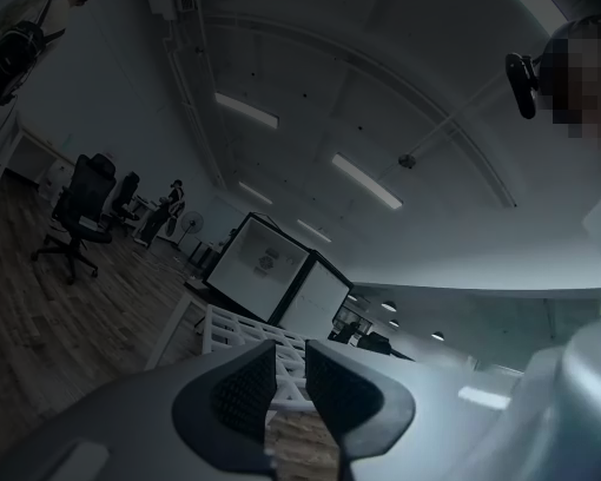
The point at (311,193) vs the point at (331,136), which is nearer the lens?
point at (331,136)
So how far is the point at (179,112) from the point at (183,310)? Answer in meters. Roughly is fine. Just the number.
4.2
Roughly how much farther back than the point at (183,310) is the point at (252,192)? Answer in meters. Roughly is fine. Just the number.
4.8
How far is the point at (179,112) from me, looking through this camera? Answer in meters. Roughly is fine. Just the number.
2.8
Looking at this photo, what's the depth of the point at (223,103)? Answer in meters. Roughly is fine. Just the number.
2.3
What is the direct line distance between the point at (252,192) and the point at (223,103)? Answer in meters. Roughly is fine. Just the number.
3.4
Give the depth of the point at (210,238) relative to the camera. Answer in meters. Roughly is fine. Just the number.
5.0
